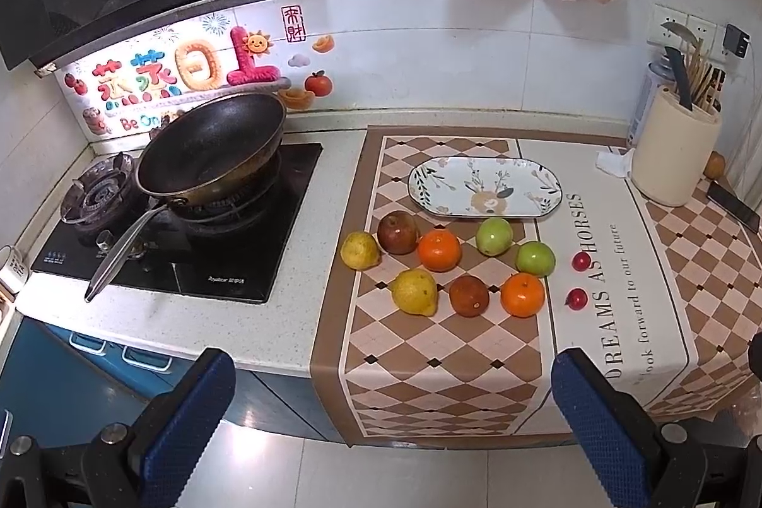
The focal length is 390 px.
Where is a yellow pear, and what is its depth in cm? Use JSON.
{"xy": [359, 249], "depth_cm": 55.8}
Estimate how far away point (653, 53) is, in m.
0.61
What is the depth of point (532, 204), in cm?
64.7
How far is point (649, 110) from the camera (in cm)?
63.5
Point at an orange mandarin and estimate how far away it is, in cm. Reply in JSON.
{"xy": [439, 249], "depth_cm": 55.5}
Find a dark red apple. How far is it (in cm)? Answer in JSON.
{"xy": [398, 232], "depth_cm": 57.3}
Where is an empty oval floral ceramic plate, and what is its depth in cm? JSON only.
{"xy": [540, 204], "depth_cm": 64.4}
